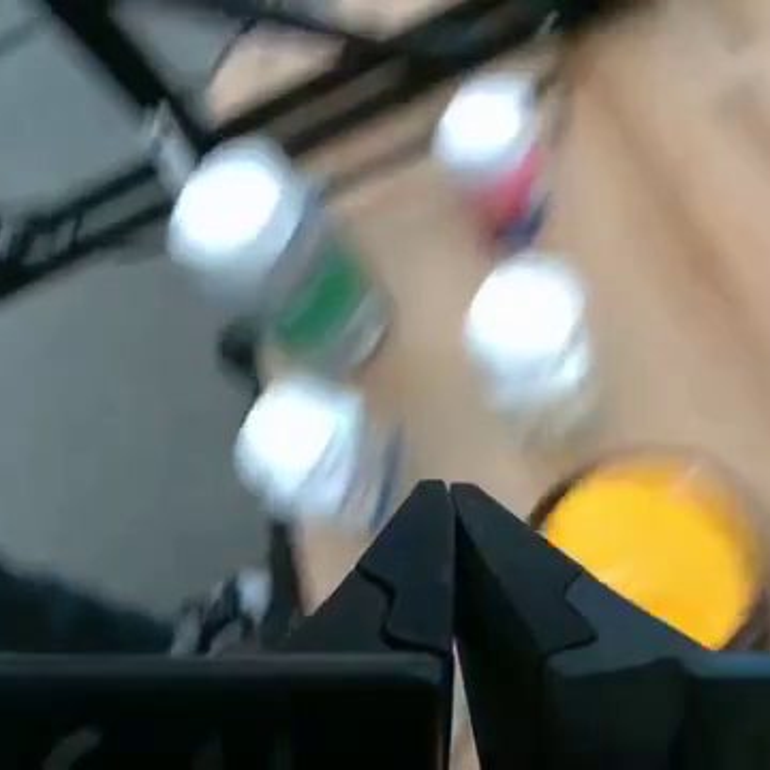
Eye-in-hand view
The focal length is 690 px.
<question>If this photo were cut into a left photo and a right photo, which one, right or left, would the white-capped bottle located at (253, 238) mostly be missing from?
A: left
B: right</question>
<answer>B</answer>
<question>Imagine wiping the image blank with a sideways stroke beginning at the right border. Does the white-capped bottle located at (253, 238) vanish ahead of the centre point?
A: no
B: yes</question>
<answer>A</answer>
